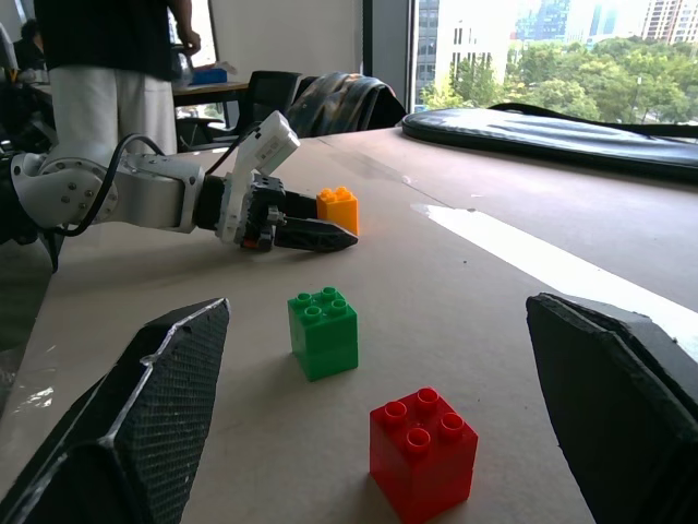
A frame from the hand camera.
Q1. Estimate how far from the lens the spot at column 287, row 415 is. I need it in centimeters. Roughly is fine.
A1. 22 cm

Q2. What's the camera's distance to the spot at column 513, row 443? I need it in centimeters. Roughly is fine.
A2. 19 cm

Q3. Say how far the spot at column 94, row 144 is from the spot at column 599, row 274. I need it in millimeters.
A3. 402 mm

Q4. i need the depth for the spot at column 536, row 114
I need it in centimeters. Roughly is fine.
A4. 82 cm

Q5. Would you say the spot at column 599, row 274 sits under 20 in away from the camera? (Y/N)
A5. Y

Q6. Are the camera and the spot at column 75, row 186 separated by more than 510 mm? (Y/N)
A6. N

